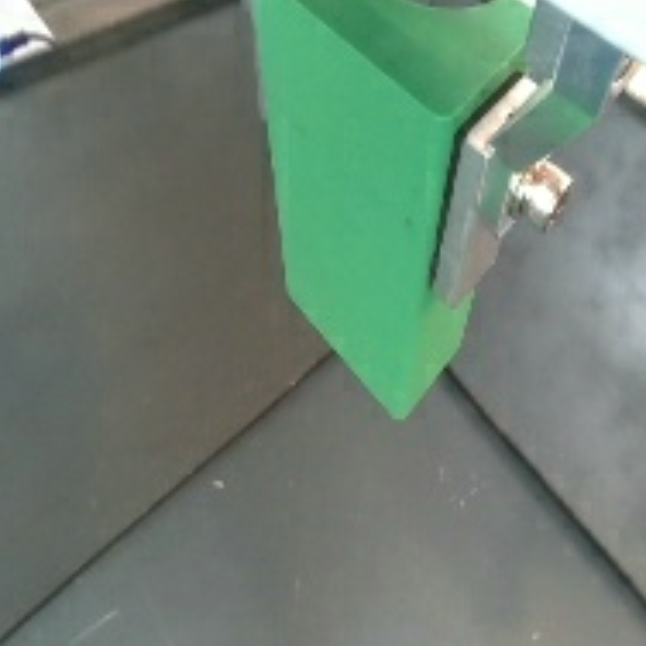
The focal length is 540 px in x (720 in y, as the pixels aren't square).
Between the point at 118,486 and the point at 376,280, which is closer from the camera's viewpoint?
the point at 376,280

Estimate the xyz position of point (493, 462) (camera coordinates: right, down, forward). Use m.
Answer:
(0.130, 0.079, 0.411)

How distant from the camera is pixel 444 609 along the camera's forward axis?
0.358 m

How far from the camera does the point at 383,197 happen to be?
138 mm

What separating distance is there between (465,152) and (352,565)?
29.3 centimetres

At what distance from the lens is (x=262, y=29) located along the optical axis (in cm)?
14.0

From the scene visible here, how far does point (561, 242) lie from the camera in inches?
15.78

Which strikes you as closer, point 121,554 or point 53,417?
point 53,417

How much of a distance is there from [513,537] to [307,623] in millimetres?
153

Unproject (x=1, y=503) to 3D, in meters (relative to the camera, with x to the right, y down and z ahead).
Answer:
(-0.183, 0.077, 0.312)

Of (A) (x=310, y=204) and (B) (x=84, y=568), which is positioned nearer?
(A) (x=310, y=204)

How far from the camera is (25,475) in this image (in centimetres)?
31.8

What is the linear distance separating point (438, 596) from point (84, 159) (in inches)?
12.06

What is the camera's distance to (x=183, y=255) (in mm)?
358

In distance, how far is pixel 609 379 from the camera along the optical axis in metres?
0.380

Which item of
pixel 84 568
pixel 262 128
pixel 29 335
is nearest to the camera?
pixel 29 335

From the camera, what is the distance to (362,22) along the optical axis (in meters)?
0.122

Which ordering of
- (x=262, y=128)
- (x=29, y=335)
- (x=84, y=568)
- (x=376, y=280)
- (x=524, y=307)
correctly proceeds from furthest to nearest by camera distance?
(x=524, y=307) > (x=262, y=128) > (x=84, y=568) > (x=29, y=335) > (x=376, y=280)

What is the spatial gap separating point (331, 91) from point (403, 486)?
0.299 metres

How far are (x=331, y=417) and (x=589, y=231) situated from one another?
0.219 metres

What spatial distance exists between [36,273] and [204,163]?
0.379 ft

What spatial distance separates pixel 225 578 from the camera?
0.354 m

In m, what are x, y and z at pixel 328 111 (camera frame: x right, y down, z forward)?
(0.001, -0.041, 0.137)
